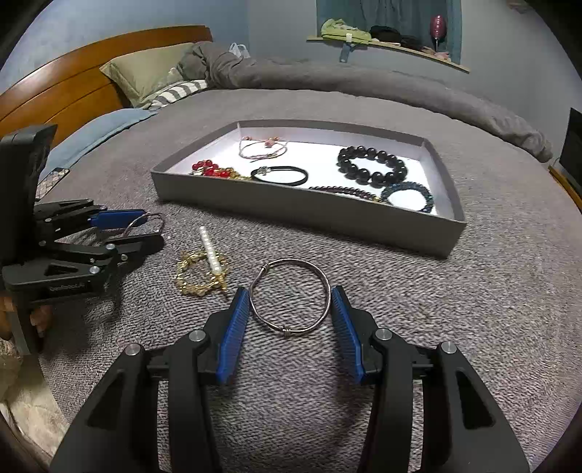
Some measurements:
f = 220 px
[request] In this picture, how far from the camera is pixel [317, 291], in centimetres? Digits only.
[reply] 12.7
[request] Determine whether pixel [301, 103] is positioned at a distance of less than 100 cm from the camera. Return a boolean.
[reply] True
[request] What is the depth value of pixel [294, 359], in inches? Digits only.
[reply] 4.1
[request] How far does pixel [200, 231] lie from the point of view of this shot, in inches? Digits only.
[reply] 6.4
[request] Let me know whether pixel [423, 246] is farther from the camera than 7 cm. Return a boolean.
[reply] True
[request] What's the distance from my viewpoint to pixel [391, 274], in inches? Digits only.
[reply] 5.1
